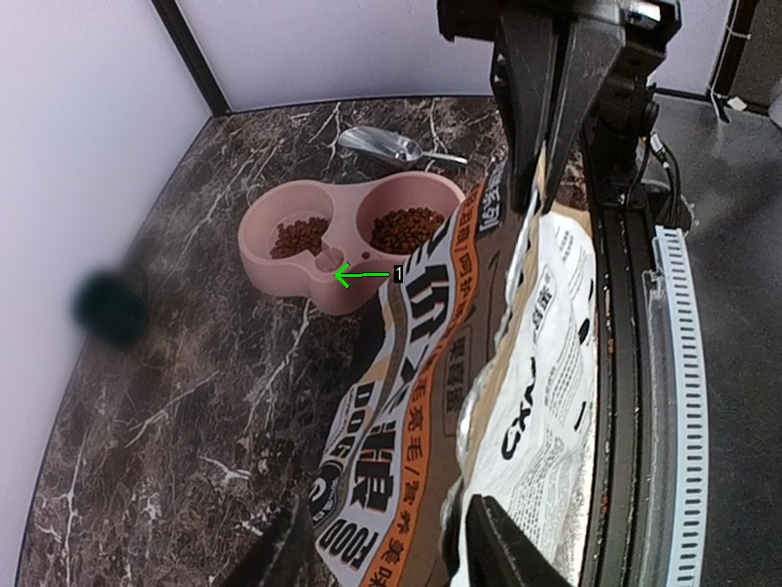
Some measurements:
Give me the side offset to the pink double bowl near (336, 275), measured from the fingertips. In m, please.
0.052 meters to the left.
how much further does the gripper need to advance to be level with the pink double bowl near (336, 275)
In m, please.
0.355 meters.
